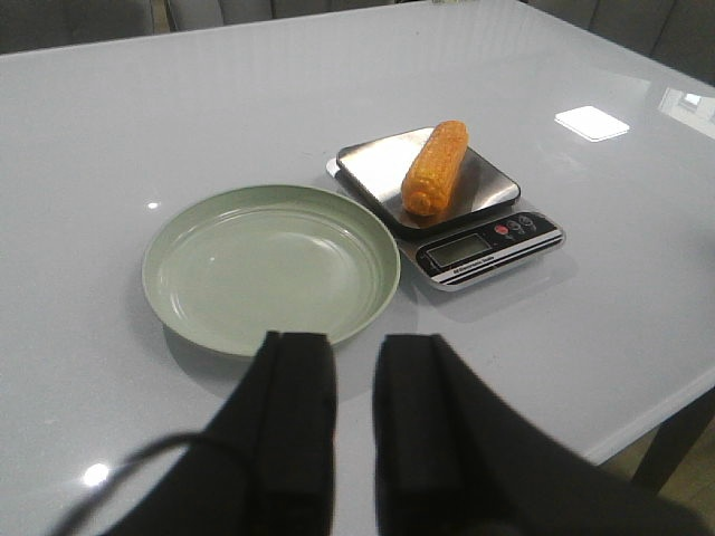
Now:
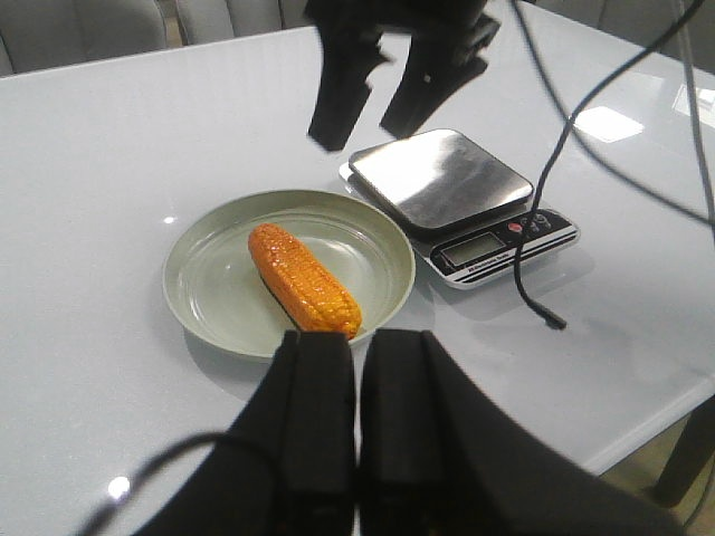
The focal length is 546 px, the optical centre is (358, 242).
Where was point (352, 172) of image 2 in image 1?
[339, 168]
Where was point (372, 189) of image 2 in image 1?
[359, 186]
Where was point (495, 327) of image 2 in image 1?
[478, 330]
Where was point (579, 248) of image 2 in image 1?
[564, 252]
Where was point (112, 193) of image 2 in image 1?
[93, 182]
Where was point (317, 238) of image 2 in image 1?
[303, 235]
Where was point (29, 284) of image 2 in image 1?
[5, 274]
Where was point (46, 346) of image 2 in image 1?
[21, 339]
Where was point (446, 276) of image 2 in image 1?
[431, 277]
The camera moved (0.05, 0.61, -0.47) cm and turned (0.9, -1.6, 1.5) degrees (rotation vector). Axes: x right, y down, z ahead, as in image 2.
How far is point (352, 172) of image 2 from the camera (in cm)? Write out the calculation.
Match in image 1: (339, 168)
Lens distortion: small
With the camera's turn undone = (339, 168) rotated by (-0.9, 1.6, -1.5) degrees = (352, 177)
Disparity in y = 177 - 172 = 5 px, too small to triangulate
Depth: about 53.1 cm
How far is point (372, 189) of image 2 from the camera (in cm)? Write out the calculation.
Match in image 1: (359, 186)
Lens distortion: small
With the camera's turn undone = (359, 186) rotated by (-0.9, 1.6, -1.5) degrees = (373, 194)
Disparity in y = 194 - 189 = 5 px, too small to triangulate
Depth: about 50.5 cm
